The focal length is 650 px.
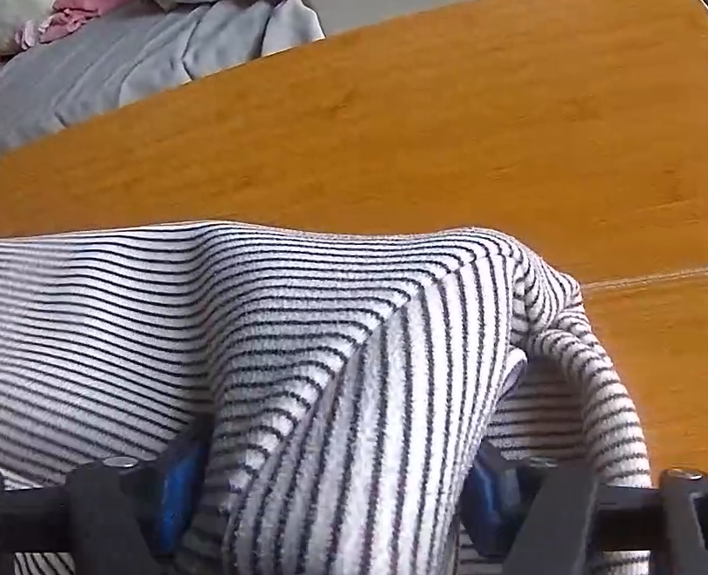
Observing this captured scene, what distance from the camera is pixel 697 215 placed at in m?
0.20

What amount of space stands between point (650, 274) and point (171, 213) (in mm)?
234

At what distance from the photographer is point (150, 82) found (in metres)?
0.87

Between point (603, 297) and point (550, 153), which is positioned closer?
point (603, 297)

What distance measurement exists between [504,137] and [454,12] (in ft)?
0.52

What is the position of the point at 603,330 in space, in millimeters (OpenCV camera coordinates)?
(73, 13, 181)

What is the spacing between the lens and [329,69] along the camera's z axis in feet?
1.25

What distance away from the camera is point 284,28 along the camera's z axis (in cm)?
76.5

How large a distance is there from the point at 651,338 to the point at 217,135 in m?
0.28

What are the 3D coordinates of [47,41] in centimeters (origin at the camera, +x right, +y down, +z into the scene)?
(-67.1, -54.3, 123.6)

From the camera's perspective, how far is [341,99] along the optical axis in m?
0.34

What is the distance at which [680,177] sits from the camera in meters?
0.21

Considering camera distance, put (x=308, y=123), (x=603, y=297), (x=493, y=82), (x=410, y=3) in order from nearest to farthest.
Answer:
1. (x=603, y=297)
2. (x=493, y=82)
3. (x=308, y=123)
4. (x=410, y=3)

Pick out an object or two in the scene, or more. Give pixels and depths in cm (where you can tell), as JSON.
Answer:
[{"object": "wooden table", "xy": [496, 143], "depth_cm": 26.4}, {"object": "striped knit garment", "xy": [113, 334]}, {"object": "grey sofa", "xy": [113, 65], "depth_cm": 91.6}]

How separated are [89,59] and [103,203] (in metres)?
0.78

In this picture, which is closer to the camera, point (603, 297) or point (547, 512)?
point (547, 512)

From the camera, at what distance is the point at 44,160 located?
0.47 metres

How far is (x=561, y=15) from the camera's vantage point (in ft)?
1.08
